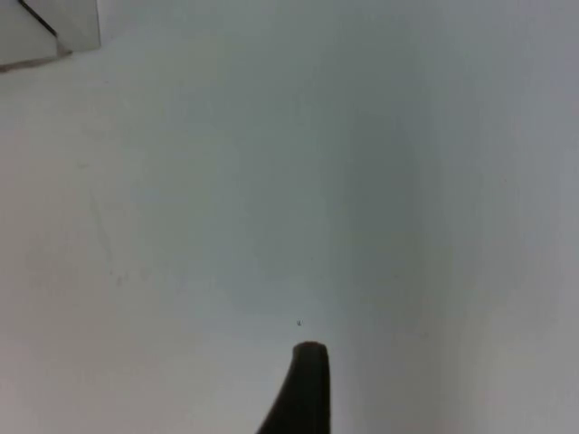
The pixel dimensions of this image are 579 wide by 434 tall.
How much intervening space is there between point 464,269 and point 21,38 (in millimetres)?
288

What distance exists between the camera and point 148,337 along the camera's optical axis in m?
0.34

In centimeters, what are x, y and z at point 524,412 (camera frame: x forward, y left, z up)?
(31.4, -13.3, -10.2)

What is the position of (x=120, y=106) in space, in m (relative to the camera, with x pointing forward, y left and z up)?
(0.356, 0.107, 0.081)

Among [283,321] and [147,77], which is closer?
[283,321]

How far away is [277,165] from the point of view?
13.48 inches

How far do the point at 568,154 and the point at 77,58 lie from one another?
12.26 inches

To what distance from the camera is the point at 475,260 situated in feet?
1.07

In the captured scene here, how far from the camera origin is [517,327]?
319mm

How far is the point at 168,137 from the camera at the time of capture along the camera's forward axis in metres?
0.35

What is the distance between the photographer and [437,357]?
0.32m

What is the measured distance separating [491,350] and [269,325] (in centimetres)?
12.9

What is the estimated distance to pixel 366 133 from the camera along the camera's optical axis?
13.38 inches

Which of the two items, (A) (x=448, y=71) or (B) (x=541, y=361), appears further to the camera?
(A) (x=448, y=71)

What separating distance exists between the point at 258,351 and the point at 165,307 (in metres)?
0.06

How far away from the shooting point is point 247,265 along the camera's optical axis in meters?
0.34

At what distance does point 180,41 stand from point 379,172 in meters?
0.15

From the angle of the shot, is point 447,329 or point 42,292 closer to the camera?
point 447,329

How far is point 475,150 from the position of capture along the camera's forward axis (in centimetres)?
33.3

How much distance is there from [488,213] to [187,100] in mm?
198

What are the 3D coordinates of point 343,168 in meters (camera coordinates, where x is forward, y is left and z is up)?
(0.339, -0.034, 0.040)
